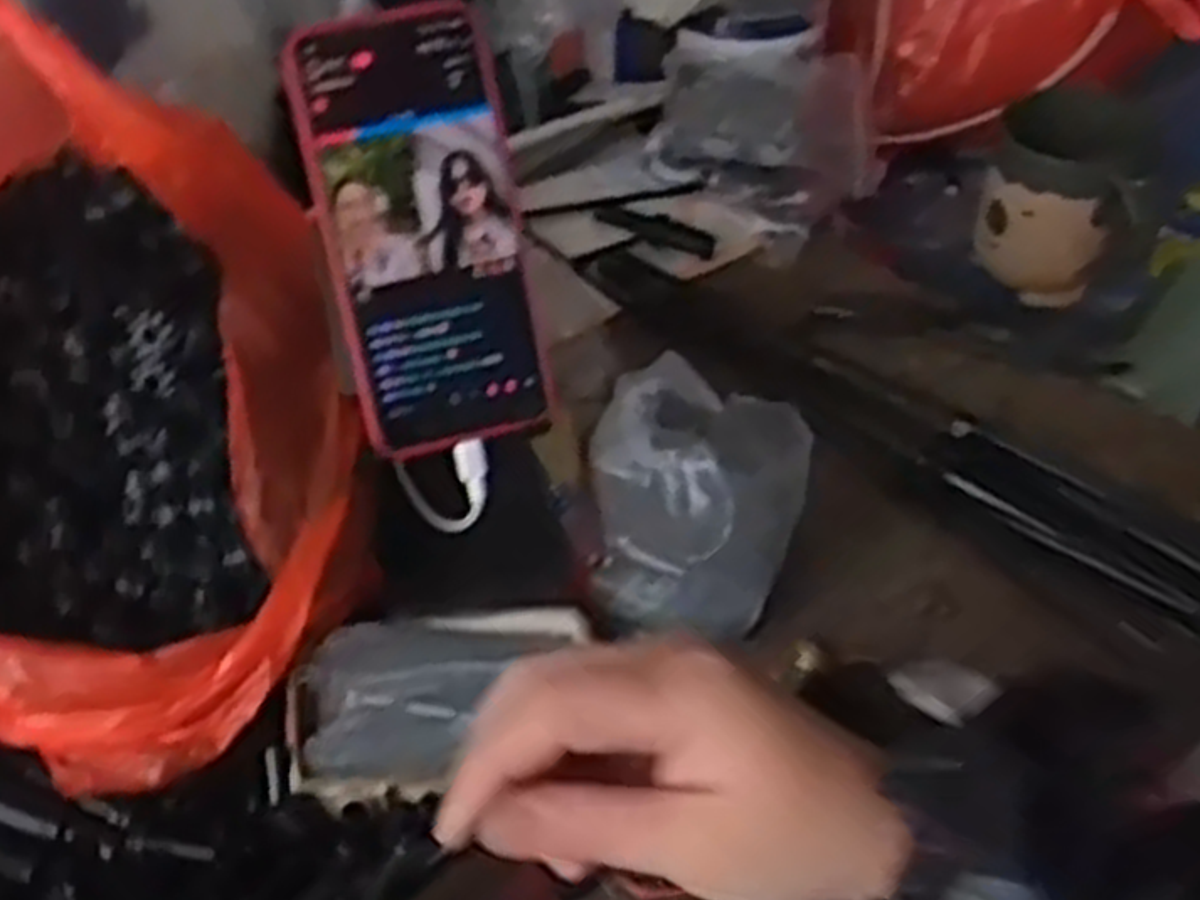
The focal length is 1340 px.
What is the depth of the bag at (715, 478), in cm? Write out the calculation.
Endpoints: (676, 352), (676, 630)
True size: about 12.5 cm
Apparent size = 630 - 352 = 278 px
Distance = focal length * true size / apparent size = 1340 * 12.5 / 278 = 60.3 cm
